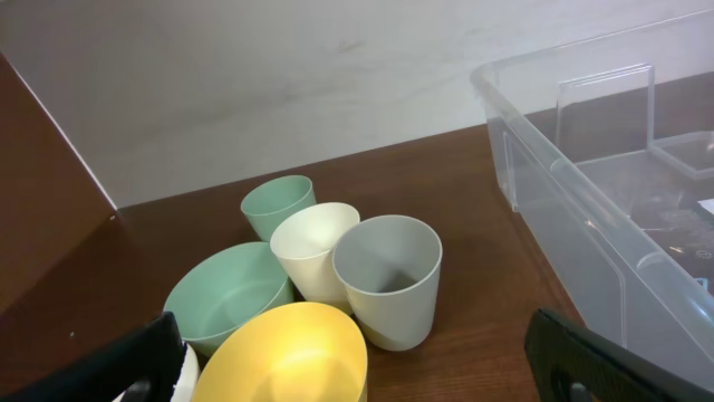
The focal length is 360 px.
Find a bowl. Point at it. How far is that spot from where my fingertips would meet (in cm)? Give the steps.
Where the fingertips would meet: at (354, 330), depth ≈ 9.5 cm
Bowl: at (291, 359), depth ≈ 29.0 cm
Forward = object depth - fingertip depth = 29.0 - 9.5 = 19.5 cm
Right of the fingertips ≈ -5.3 cm
Down from the fingertips ≈ 9.3 cm
Total distance = √(forward² + right² + down²) = √(19.5² + (-5.3)² + 9.3²) = 22.2 cm
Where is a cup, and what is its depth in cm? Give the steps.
Position in the image: (387, 250)
Edges: (375, 343), (392, 215)
Apparent size = √((392 - 375)² + (343 - 215)²) = 129 px
Physical size ≈ 9.6 cm
Depth = focal length × physical size / apparent size = 360 × 9.6 / 129 = 26.8 cm
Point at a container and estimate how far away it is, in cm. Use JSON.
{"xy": [598, 104], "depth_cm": 40.6}
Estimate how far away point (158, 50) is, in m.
0.56
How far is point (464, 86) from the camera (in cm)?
56.6
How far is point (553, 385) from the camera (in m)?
0.08
